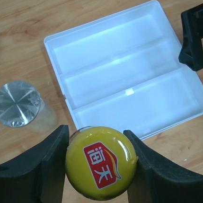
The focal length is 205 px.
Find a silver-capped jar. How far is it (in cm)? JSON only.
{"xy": [16, 104], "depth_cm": 28.9}
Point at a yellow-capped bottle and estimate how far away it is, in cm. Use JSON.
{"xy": [101, 162], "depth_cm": 9.3}
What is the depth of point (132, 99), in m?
0.446
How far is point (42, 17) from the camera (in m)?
0.490
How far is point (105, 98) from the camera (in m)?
0.443
